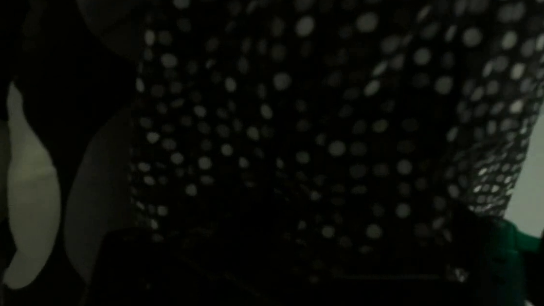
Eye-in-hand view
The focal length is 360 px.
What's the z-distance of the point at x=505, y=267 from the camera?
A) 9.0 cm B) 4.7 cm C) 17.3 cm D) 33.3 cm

A) 9.0 cm

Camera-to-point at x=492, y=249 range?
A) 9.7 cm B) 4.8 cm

A) 9.7 cm

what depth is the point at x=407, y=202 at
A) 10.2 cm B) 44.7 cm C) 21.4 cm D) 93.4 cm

A) 10.2 cm

